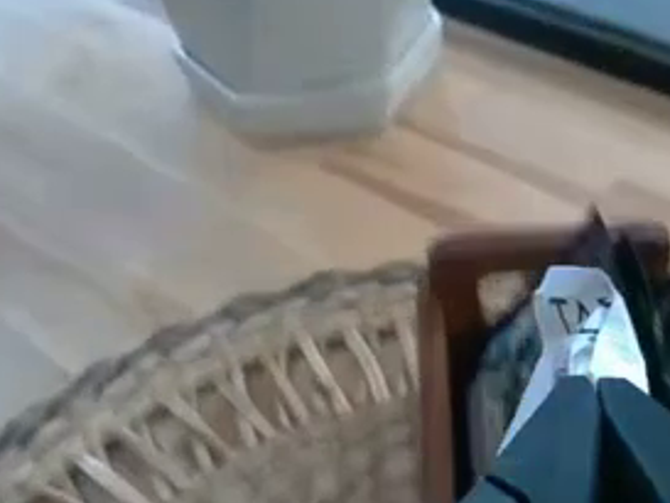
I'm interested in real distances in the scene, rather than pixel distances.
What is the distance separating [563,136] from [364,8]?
109 millimetres

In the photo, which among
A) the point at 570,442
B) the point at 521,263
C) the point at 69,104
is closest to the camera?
the point at 570,442

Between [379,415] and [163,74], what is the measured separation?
0.270 m

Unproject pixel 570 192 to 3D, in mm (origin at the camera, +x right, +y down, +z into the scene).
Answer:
(104, -26, 338)

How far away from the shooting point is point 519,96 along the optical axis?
0.398 metres

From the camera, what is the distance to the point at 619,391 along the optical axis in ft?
0.302

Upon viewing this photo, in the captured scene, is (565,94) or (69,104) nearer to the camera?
(565,94)

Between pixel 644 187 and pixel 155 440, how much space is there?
8.65 inches

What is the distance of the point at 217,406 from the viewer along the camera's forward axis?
0.284 m

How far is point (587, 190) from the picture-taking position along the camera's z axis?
337mm

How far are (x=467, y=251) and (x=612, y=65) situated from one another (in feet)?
0.774

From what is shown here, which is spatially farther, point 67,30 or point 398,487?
point 67,30

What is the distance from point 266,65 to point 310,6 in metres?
0.038

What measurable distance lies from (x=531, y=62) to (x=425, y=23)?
7.3 cm

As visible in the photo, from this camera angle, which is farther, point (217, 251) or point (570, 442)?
point (217, 251)

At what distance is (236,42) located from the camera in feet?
1.204

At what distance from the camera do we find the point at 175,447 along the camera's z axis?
0.275 metres

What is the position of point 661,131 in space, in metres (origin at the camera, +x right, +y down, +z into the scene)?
(0.157, -0.059, 0.359)

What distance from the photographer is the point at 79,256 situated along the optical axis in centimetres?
36.3

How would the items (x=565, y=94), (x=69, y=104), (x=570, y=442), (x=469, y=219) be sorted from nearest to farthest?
(x=570, y=442) → (x=469, y=219) → (x=565, y=94) → (x=69, y=104)

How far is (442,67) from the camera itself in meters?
0.427

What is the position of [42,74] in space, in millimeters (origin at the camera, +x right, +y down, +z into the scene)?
(-153, -96, 482)

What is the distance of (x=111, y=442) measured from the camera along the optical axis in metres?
0.282
